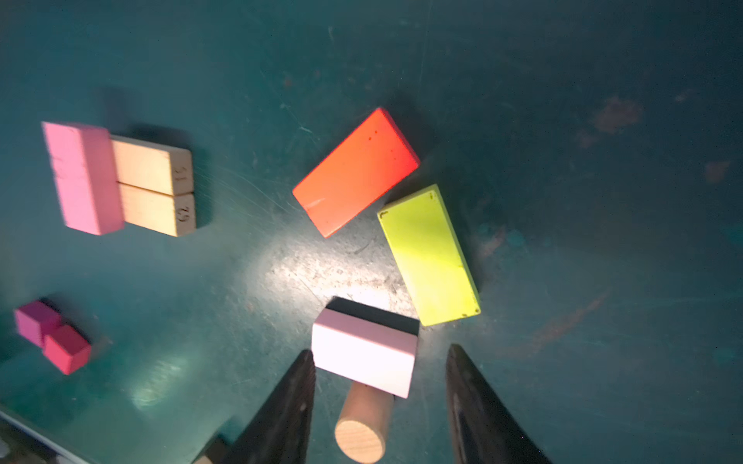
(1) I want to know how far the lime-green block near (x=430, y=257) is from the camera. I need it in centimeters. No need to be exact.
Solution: 12
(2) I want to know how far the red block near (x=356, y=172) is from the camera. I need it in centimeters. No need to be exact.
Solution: 12
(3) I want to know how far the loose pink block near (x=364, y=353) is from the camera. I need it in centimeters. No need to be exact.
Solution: 15
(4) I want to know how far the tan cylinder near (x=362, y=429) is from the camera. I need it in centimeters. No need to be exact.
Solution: 14
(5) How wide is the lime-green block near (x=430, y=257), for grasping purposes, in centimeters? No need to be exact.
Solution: 3
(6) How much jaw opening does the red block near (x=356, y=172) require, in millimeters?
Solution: 29
